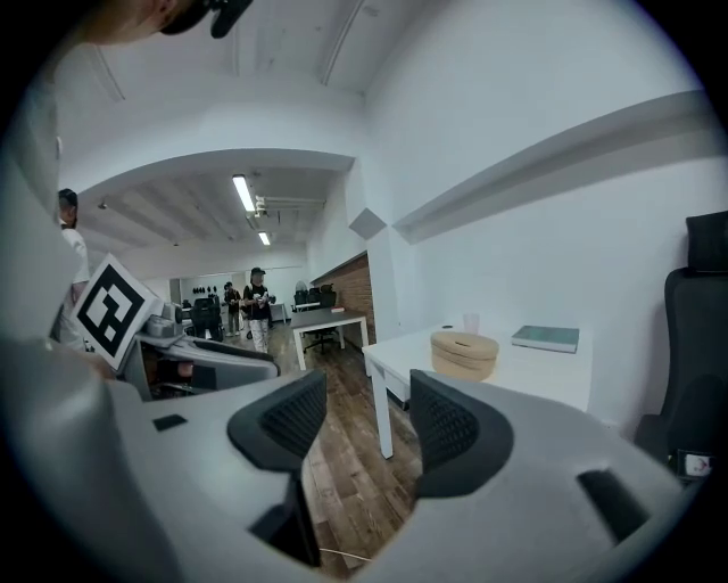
> Check whether the distance from the camera to point (291, 246) is below 3 m. Yes or no?
no
> What's the distance from my viewpoint to point (389, 395)? In m, please. A rough figure will do. Digits only.
1.4
> how far away is point (360, 196) from the camera in this shot
In m, please. A rough figure will do. Digits only.
1.2
